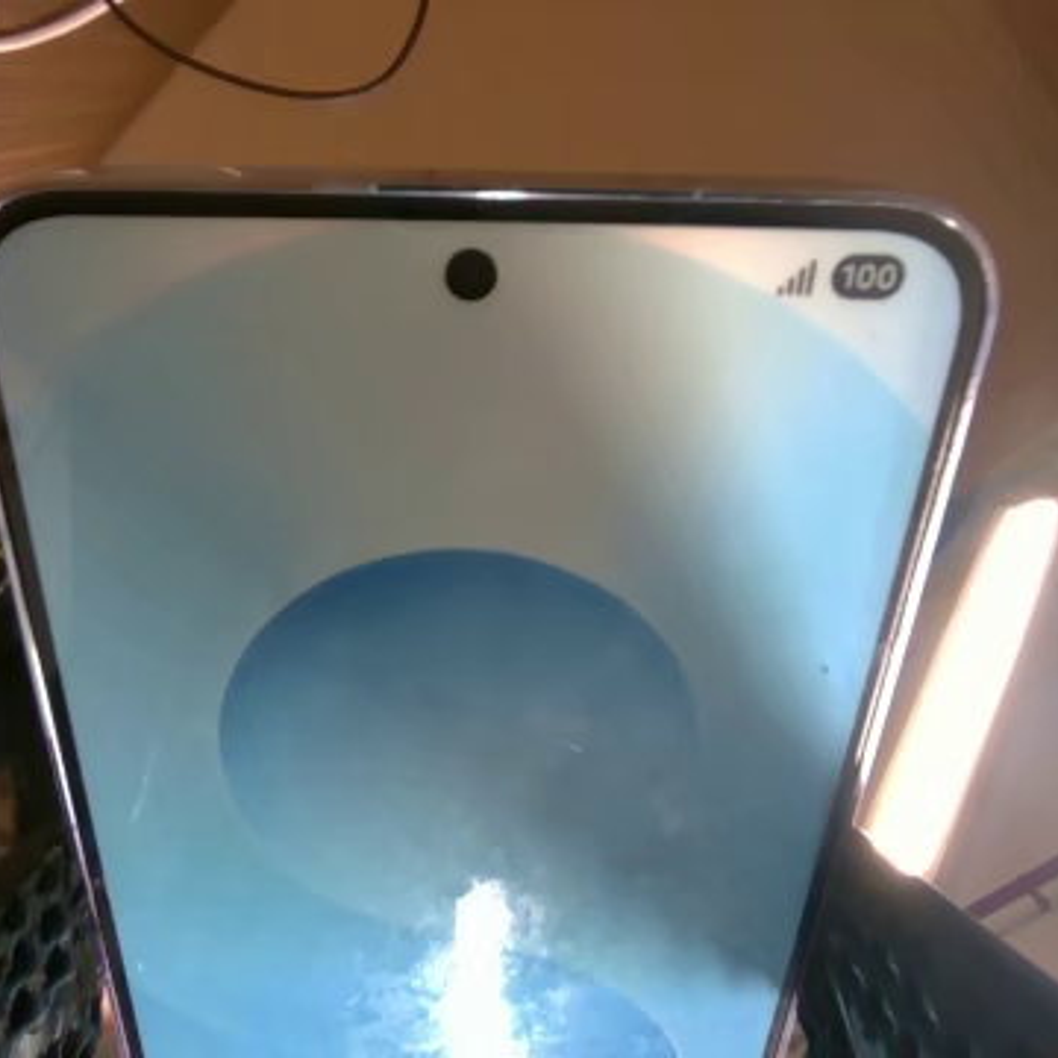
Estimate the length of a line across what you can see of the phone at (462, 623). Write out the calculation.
Physical size: about 6.6 cm
Endpoints: (25, 620), (903, 627)
Size in pixels = sqrt((903 - 25)^2 + (627 - 620)^2) = 878 px
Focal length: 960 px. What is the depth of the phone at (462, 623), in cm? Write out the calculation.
Distance = focal length * physical size / size in pixels = 960 * 6.6 / 878 = 7.2 cm
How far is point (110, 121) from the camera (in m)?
0.79
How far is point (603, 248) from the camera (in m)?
0.06
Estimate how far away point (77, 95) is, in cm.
68.7
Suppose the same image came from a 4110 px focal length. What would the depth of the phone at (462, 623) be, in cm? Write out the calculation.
Distance = focal length * physical size / size in pixels = 4110 * 6.6 / 878 = 30.9 cm
